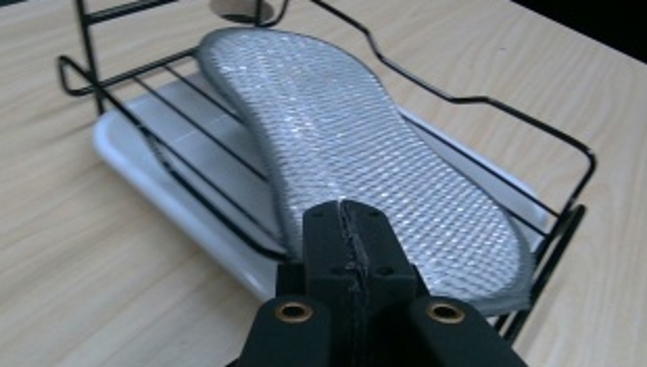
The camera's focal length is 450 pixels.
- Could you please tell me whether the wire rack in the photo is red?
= No, the wire rack is black.
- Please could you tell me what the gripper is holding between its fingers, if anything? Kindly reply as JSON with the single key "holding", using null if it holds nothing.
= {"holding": null}
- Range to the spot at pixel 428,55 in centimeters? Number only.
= 36.2
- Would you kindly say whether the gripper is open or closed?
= The gripper is closed, with its two fingers together.
